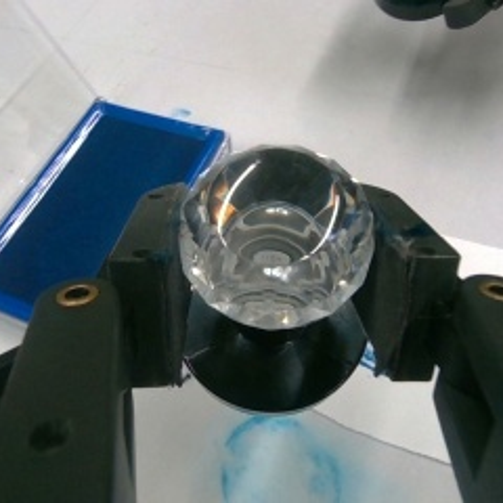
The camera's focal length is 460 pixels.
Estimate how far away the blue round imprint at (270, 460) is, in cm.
17.9
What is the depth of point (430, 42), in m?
0.299
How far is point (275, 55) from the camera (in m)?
0.303
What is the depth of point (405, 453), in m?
0.177
